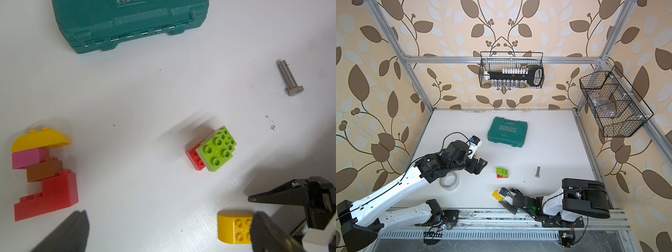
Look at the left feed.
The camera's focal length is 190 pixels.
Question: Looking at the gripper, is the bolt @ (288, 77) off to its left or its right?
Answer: right

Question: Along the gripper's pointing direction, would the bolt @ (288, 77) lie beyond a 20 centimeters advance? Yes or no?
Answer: yes

